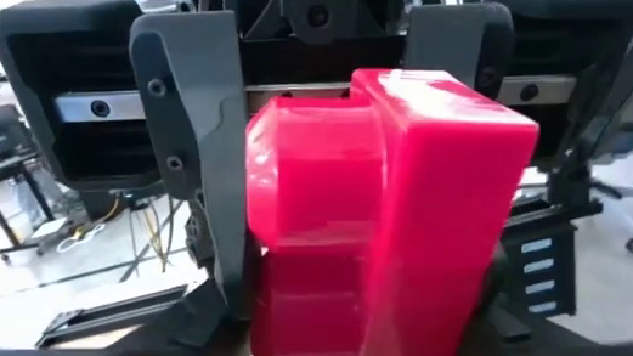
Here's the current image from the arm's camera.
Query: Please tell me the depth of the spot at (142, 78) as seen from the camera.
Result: 10.3 centimeters
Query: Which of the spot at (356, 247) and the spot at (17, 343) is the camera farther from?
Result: The spot at (17, 343)
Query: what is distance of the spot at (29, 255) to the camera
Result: 402.1 centimeters
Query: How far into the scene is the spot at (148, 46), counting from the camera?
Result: 10.0 centimeters
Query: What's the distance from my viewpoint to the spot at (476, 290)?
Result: 7.0 centimeters
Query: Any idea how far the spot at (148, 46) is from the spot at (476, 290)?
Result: 9.4 centimeters
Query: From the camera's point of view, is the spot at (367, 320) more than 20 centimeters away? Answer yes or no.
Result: No
